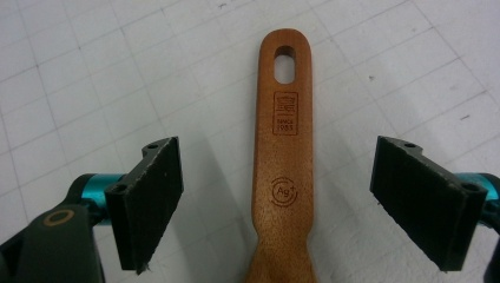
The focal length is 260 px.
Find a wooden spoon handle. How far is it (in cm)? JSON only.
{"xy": [283, 171], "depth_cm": 10.4}
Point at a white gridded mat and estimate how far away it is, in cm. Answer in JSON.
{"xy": [89, 76], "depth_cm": 13.1}
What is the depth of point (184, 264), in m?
0.107
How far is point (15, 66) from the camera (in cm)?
13.5
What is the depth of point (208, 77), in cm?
12.7
